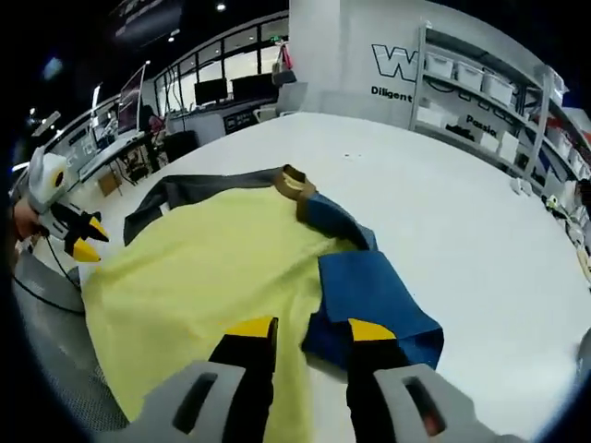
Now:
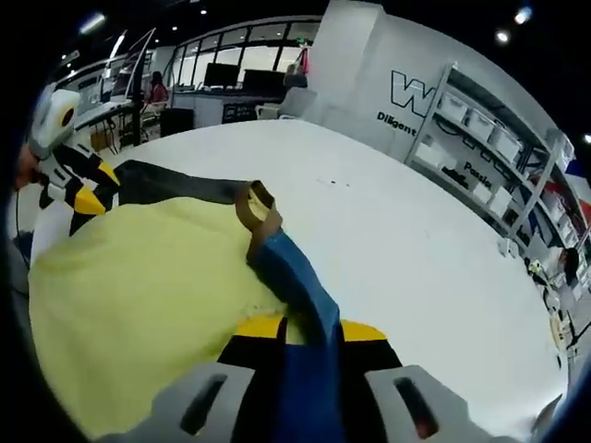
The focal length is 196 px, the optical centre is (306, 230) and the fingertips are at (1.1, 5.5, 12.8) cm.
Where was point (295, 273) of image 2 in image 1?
[339, 211]
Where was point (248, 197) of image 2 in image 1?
[283, 178]
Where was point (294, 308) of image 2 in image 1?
[344, 237]
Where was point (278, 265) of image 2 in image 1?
[322, 211]
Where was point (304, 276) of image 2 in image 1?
[343, 213]
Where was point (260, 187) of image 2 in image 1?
[291, 169]
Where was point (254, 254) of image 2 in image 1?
[302, 210]
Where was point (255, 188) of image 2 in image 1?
[286, 171]
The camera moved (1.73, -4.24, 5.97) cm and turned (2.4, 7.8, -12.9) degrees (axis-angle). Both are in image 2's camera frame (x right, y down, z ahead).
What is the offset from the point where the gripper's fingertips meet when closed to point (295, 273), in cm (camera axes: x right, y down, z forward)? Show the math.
In image 1: (339, 211)
Lens distortion: small
With the camera's turn undone = (339, 211) rotated by (-2.4, -7.8, 12.9) degrees = (315, 224)
Parallax in y = 224 - 273 = -49 px
Pixels from centre = 224 - 230 = -6 px
Depth = (focal length * move down - pixels from centre * move ahead) / parallax = (196 * (-4.24) - (-6) * 5.97) / (-49) = (-831.04 - (-35.82)) / (-49) = -795.22 / (-49) = 16.2 cm
Right of the camera = (x - centre x) * depth / focal length = (295 - 306) * 16.2 / 196 = -0.9 cm
Down from the camera = (y - centre y) * depth / focal length = (273 - 230) * 16.2 / 196 = 3.6 cm
Offset = (right, down, depth) - fingertips = (-0.9, 3.6, 16.2) - (1.1, 5.5, 12.8) = (-2.0, -1.9, 3.4) cm
Would closing now pinch that exact spot? no
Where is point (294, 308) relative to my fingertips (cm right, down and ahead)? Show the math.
In image 1: (344, 237)
Lens distortion: too large to triangulate
Depth: about 15.9 cm
Right of the camera: about -1.1 cm
Down from the camera: about 6.7 cm
Offset = (right, down, depth) - fingertips = (-1.1, 6.7, 15.9) - (1.1, 5.5, 12.8) = (-2.2, 1.2, 3.1) cm
Would closing now pinch that exact spot? no
